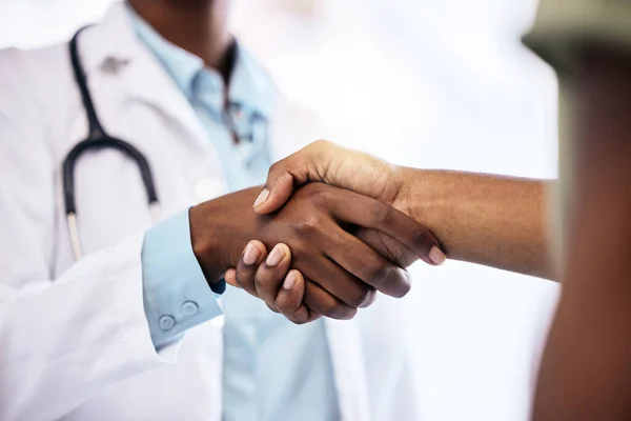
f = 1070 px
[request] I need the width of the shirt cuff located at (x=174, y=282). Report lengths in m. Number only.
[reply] 0.060
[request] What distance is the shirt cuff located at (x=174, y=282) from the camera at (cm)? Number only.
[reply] 80.6
